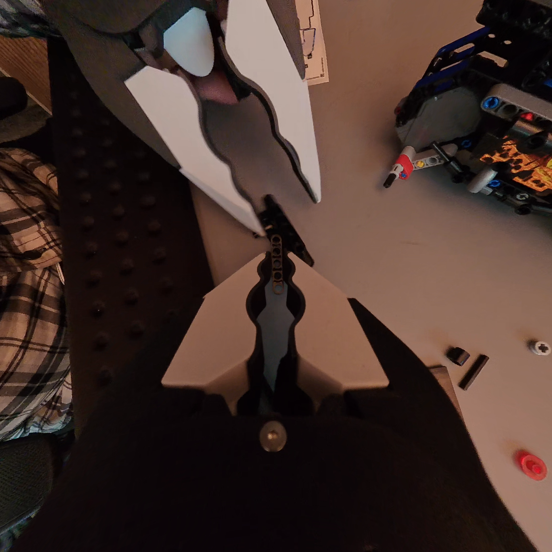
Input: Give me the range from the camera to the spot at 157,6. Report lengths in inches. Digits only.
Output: 3.7
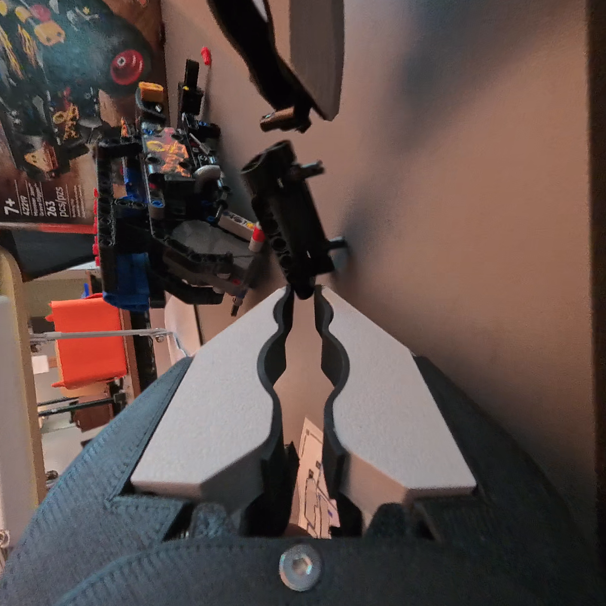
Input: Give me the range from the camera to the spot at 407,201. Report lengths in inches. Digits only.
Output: 4.8
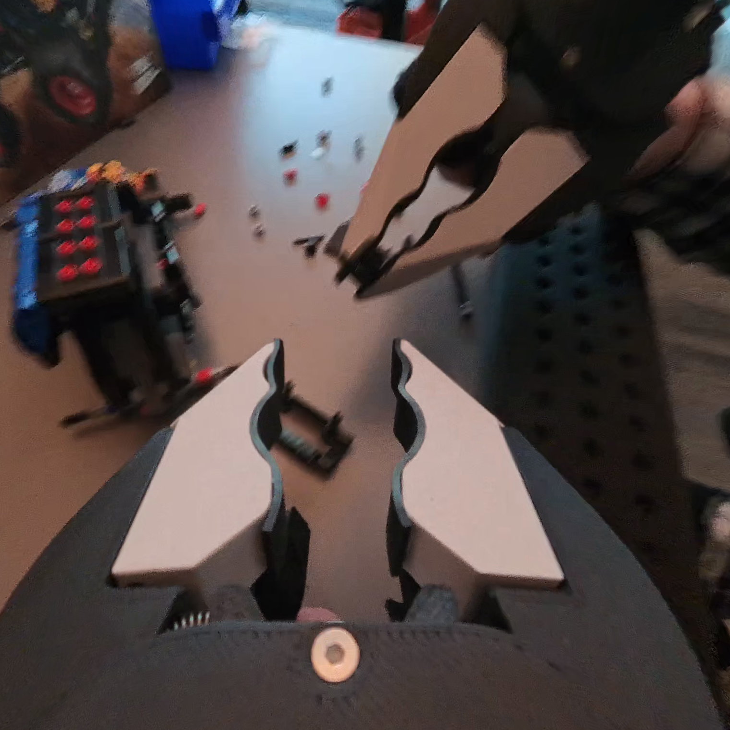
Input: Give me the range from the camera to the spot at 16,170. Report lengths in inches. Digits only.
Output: 11.2
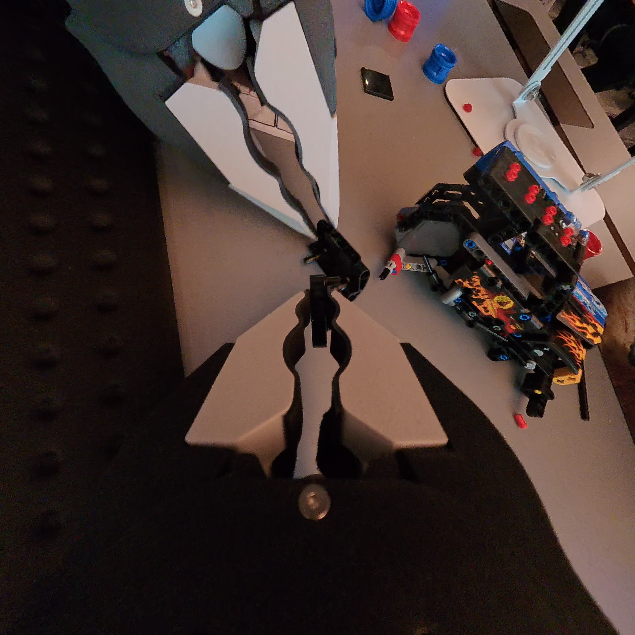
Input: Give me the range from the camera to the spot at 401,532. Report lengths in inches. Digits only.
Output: 1.8
